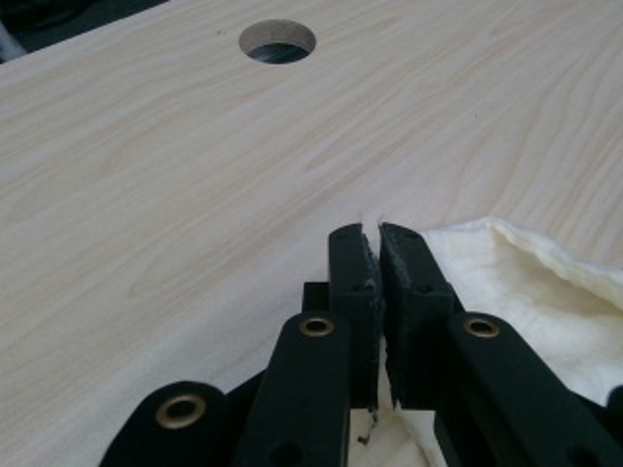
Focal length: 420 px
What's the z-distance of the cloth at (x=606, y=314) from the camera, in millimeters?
169 mm
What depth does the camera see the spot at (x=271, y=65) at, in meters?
0.262 m
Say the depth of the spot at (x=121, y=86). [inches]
9.8 in
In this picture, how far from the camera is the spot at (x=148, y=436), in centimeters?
5.5 cm
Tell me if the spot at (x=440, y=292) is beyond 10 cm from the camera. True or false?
false
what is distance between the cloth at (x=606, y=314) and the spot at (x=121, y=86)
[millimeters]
273 mm
